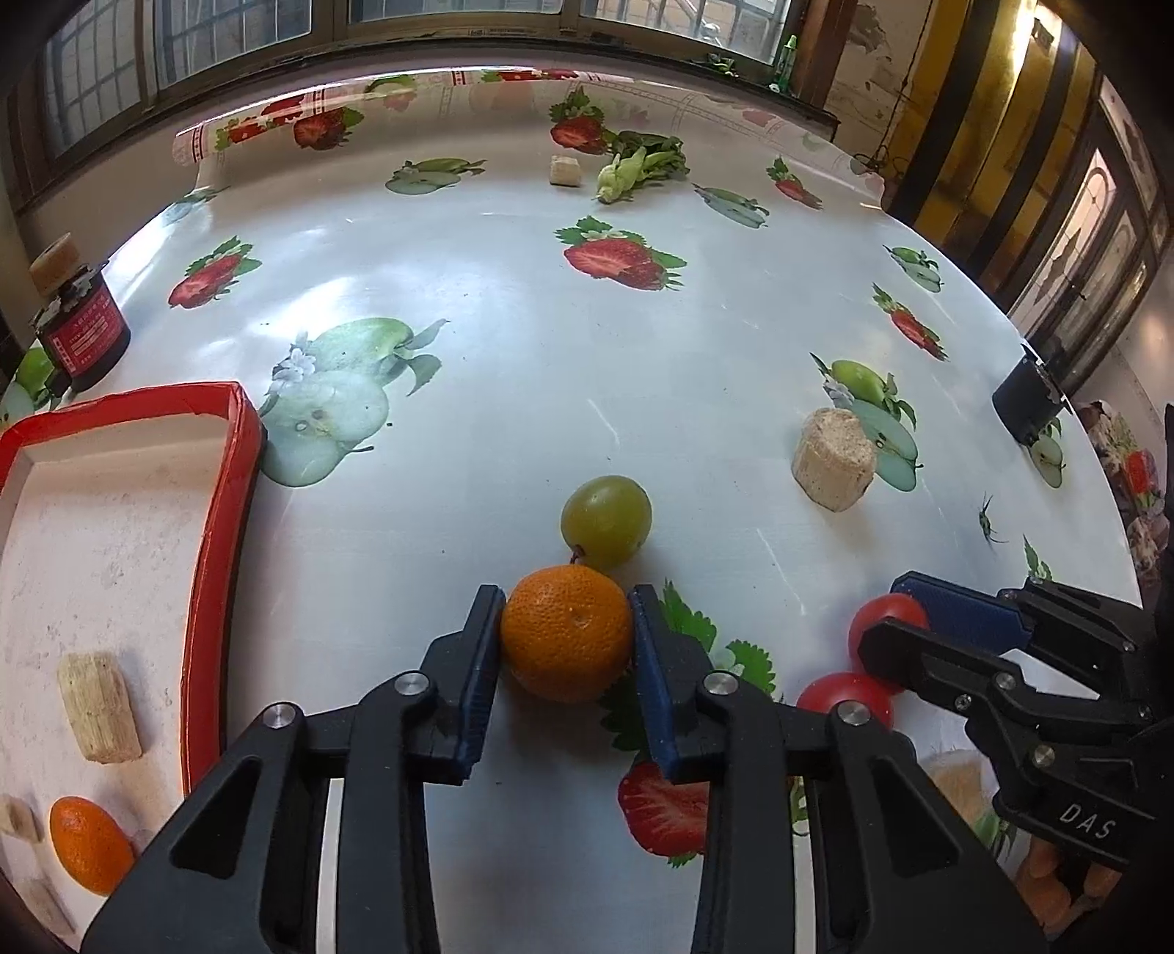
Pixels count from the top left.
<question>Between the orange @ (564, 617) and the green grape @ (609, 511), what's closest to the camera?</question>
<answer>the orange</answer>
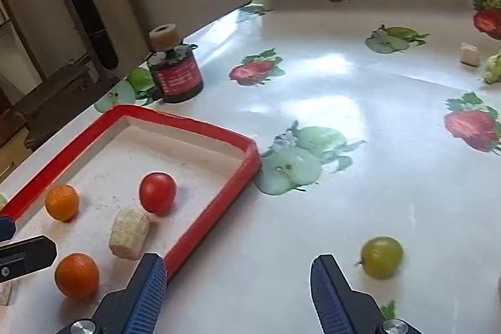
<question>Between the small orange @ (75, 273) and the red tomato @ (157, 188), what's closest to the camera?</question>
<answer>the small orange</answer>
